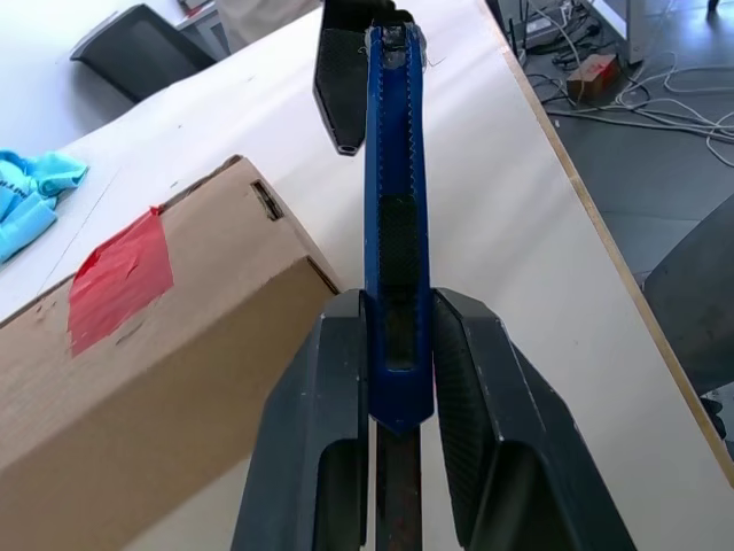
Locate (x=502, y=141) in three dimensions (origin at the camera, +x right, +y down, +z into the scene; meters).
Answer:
(0.079, -0.079, 0.262)

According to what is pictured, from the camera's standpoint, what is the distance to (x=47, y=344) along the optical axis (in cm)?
15.7

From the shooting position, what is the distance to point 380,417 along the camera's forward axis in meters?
0.09

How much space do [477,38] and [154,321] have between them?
1.220ft

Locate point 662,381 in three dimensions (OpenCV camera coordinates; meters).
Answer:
(0.089, 0.032, 0.136)

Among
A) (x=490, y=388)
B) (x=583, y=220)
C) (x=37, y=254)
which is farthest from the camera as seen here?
(x=37, y=254)

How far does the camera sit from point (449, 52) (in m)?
0.40

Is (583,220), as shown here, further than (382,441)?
Yes

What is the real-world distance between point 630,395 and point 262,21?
39.26 inches

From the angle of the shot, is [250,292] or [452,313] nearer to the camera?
[452,313]

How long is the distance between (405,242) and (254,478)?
0.06m

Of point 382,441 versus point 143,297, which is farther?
point 143,297

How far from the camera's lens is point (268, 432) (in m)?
0.06

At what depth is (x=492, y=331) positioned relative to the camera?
7.5 cm

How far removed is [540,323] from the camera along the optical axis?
0.17 m

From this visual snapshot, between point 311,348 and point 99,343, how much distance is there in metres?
0.11

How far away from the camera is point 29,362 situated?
15.4cm

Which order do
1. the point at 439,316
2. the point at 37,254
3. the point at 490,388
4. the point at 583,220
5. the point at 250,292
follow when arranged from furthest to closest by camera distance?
the point at 37,254, the point at 583,220, the point at 250,292, the point at 439,316, the point at 490,388

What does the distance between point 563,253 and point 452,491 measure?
0.14 meters

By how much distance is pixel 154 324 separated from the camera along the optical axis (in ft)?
0.45

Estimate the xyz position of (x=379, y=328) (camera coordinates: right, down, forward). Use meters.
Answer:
(0.002, 0.011, 0.093)

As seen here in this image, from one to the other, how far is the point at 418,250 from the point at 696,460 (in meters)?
0.10

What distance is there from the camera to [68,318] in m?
0.16
